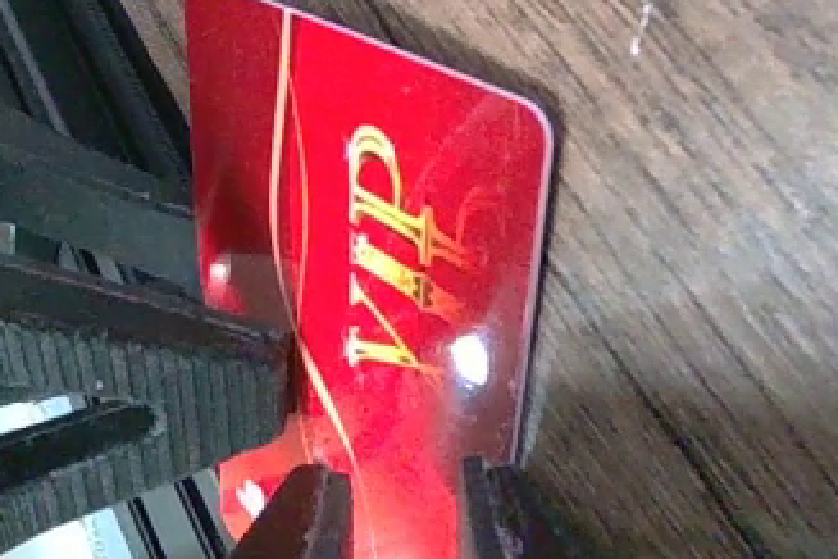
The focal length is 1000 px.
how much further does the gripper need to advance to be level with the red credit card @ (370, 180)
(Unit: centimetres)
Approximately 1.7 centimetres
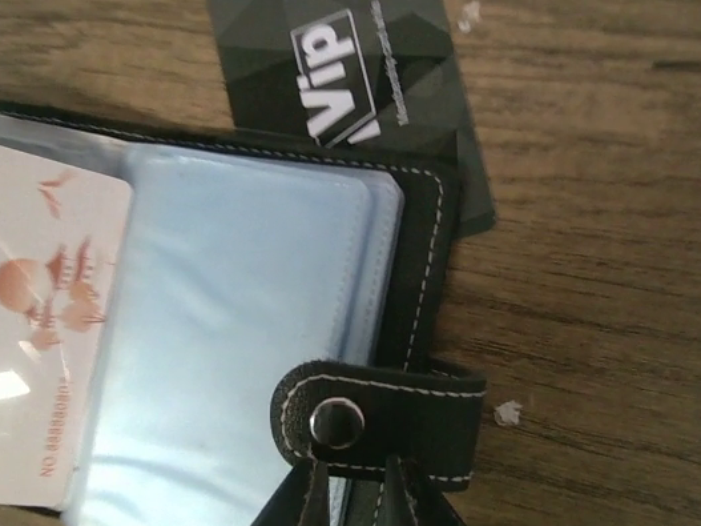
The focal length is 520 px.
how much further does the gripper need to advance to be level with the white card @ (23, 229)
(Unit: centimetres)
Approximately 3.9 centimetres
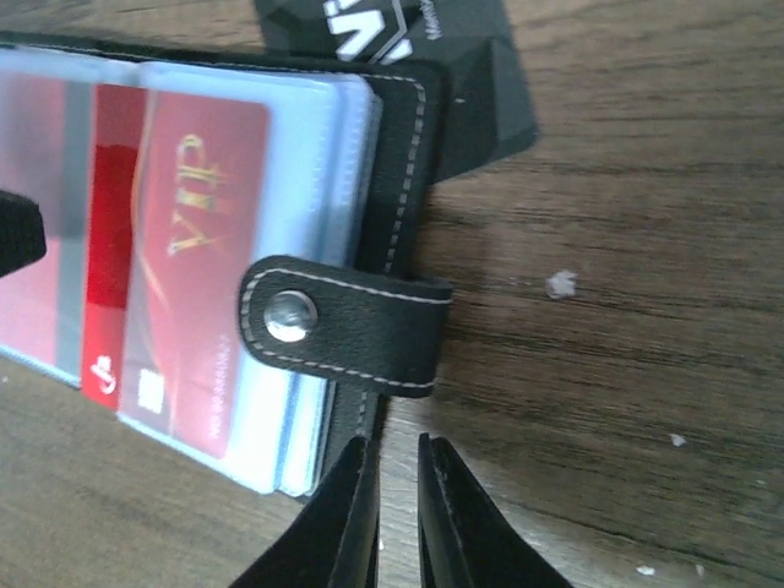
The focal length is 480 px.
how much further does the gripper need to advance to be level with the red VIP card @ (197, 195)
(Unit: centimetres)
Approximately 3.8 centimetres
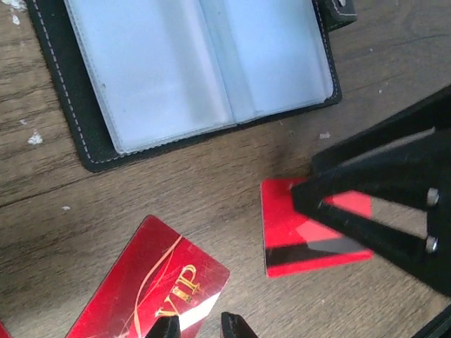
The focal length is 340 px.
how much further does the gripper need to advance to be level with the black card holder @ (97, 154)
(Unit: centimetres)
Approximately 7.1 centimetres
